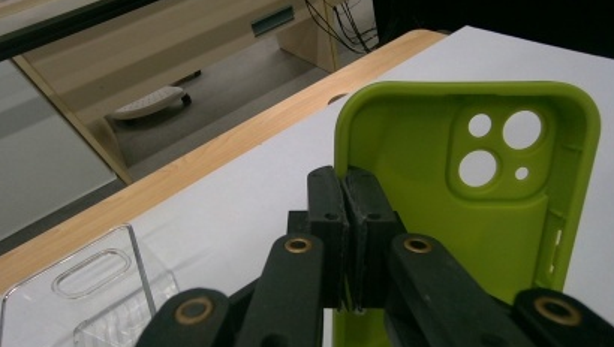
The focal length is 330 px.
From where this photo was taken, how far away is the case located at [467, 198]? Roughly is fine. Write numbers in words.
one hundred three millimetres
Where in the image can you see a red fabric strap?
not found
